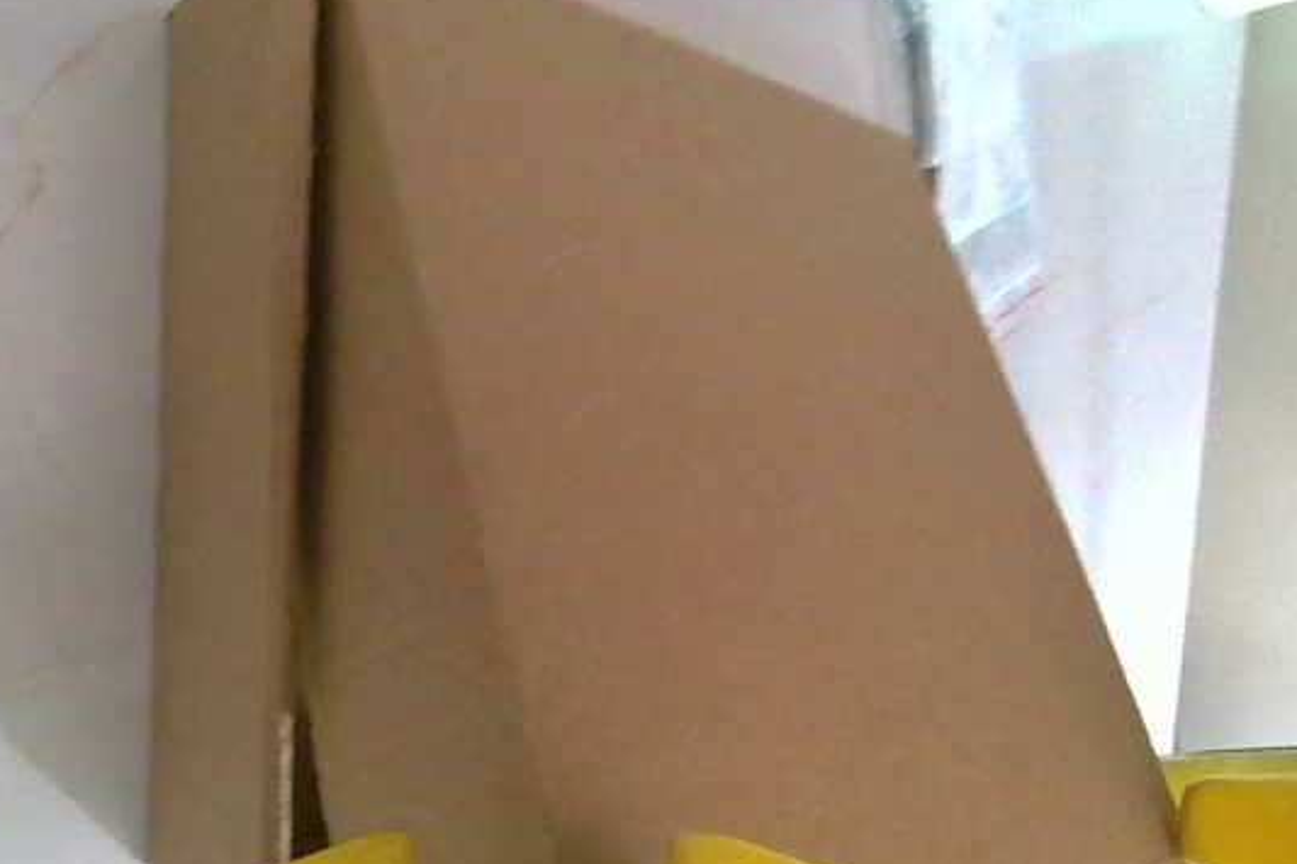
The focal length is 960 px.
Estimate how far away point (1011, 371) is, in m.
0.357
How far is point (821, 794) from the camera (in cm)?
12.4
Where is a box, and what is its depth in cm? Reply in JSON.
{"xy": [682, 541], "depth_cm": 12.5}
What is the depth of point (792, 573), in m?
0.137
